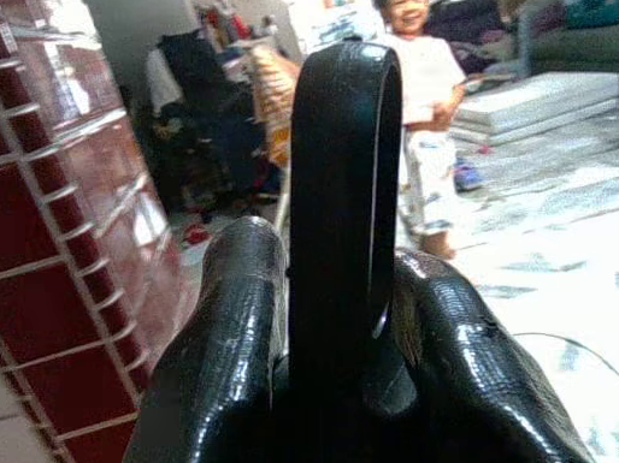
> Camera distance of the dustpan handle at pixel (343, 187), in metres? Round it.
About 0.06 metres.
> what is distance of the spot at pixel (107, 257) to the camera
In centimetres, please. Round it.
It's 26 centimetres away.
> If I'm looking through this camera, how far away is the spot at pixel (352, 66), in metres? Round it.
0.06 metres, roughly.
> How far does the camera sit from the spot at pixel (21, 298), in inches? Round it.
9 inches or so.
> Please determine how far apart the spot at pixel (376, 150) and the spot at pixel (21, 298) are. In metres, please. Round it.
Approximately 0.22 metres.
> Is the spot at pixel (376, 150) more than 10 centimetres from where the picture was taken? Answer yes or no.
no
